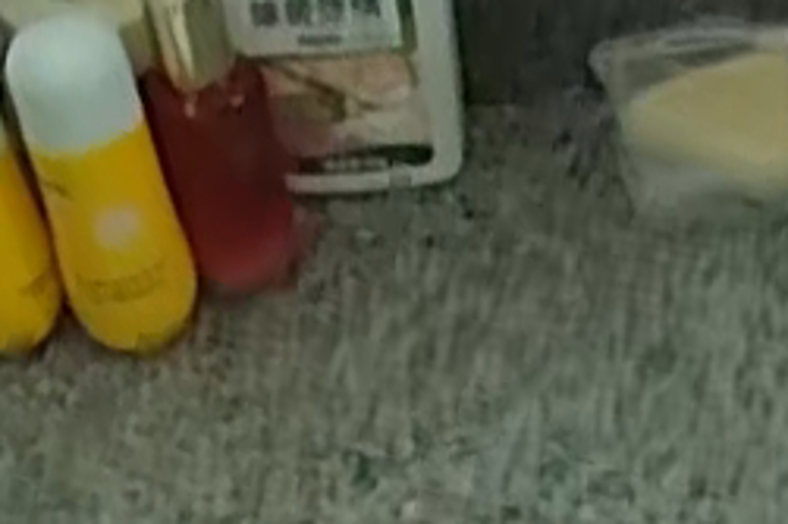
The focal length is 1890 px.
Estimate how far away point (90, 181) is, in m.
0.714
